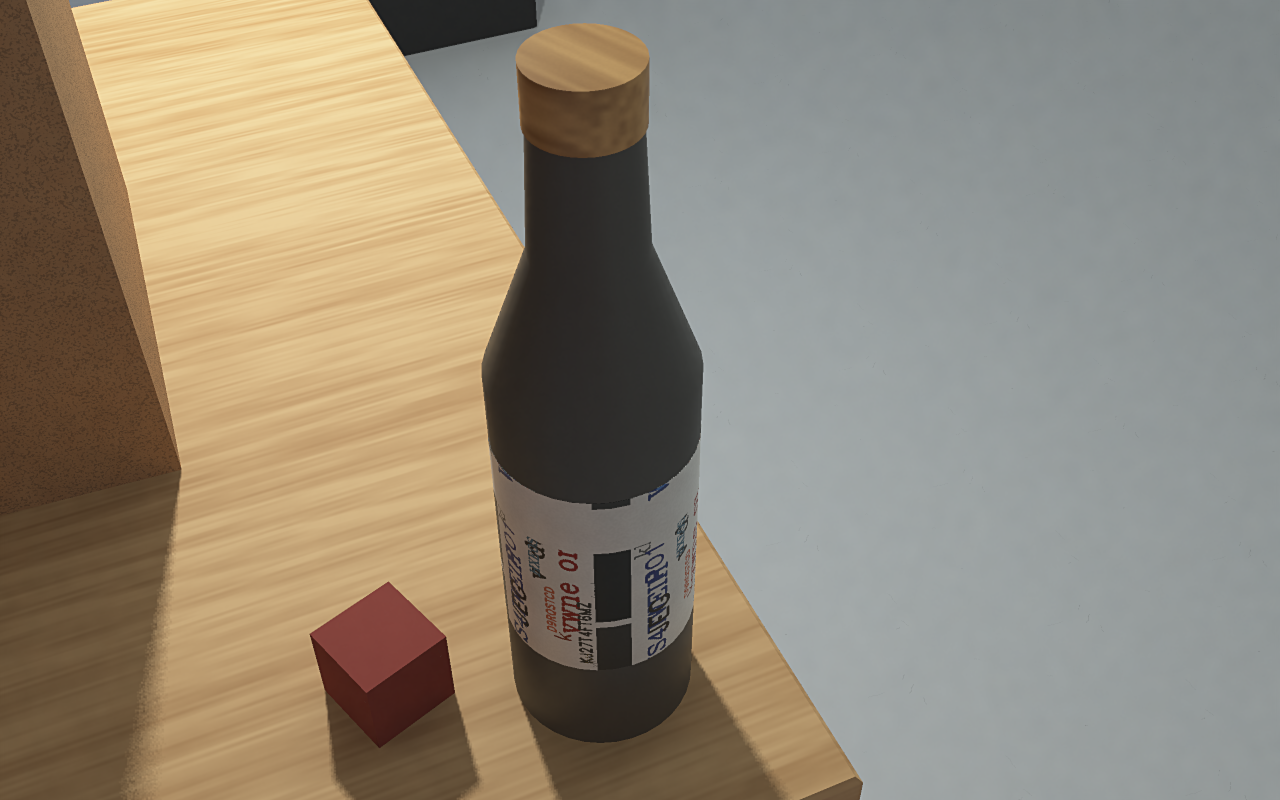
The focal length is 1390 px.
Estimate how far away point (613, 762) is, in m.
0.44
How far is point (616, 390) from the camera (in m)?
0.35
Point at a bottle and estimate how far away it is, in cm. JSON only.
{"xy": [593, 406], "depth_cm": 35.0}
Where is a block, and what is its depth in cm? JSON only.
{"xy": [383, 663], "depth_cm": 43.4}
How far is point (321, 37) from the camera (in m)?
0.78
